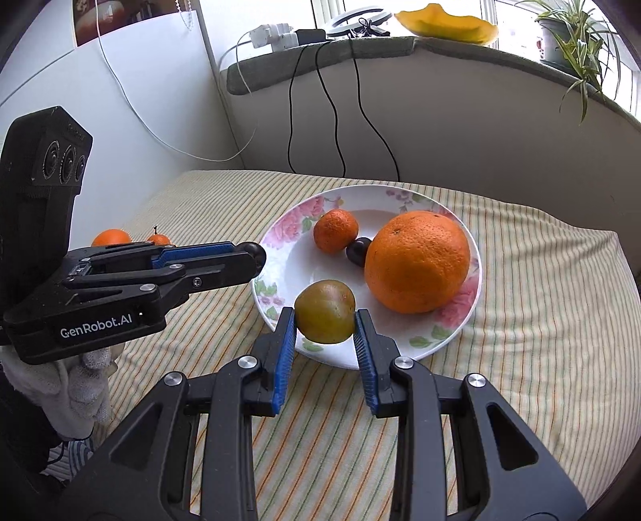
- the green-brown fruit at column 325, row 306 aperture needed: 2.7 centimeters
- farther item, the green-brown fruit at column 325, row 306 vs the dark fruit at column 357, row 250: The dark fruit
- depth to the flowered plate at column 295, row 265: 20.8 centimeters
